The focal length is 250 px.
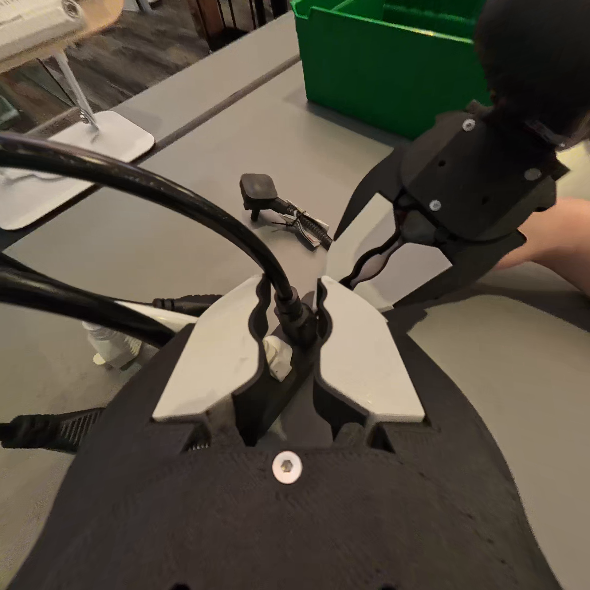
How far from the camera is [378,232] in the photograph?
159mm

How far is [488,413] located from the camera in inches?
6.99

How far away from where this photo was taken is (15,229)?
0.303 m

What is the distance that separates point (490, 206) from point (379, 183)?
6.2cm

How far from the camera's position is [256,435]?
0.179 m

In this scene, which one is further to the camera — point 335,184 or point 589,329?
point 335,184

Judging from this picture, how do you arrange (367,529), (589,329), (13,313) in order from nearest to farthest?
(367,529) → (589,329) → (13,313)

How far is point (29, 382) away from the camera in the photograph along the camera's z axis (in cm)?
21.7

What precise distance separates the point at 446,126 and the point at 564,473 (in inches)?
8.94

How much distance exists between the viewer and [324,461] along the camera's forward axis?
0.051 metres

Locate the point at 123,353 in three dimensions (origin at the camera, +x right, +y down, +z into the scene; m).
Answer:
(-0.138, 0.047, 0.199)

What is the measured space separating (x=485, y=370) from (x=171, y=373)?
221 mm

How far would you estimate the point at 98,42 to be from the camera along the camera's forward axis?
255.6 centimetres

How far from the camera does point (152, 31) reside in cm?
253.0

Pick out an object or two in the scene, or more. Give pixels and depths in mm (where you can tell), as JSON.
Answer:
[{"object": "black plug", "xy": [298, 322], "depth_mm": 162}, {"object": "white connector", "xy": [112, 348], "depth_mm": 187}, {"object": "white plug", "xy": [277, 354], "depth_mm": 177}, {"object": "green bin", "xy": [367, 64], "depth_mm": 283}, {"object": "tied cable", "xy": [258, 188]}]

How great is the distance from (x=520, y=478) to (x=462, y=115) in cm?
22.4

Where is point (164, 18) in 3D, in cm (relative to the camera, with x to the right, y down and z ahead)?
(-141.4, -298.7, 267.8)

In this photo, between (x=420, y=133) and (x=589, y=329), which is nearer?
(x=589, y=329)
